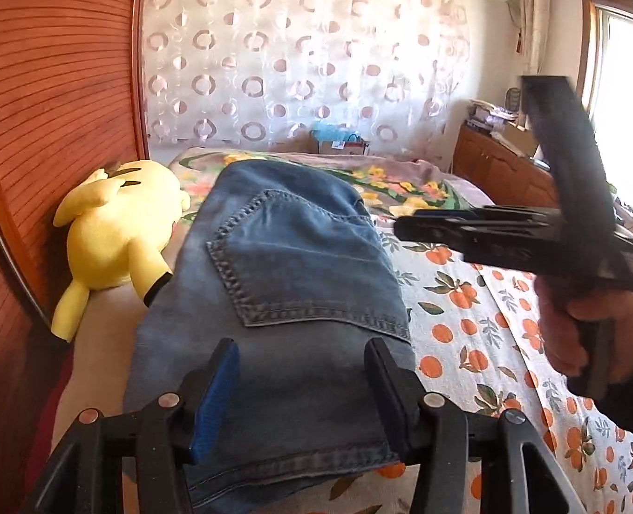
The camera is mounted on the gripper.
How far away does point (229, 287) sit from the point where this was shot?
About 0.16 m
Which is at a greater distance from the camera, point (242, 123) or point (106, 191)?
Point (242, 123)
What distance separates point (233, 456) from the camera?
About 0.09 m
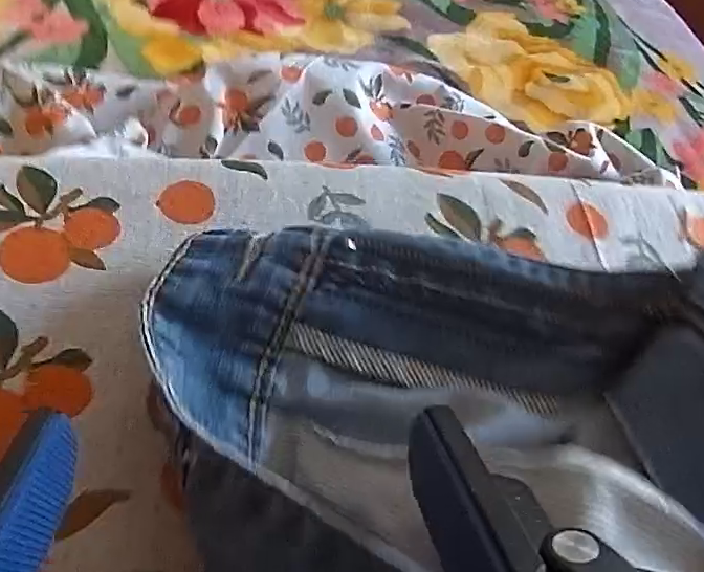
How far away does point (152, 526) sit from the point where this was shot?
About 0.15 m
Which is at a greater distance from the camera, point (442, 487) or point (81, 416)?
Point (81, 416)
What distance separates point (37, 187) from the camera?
About 0.20 m
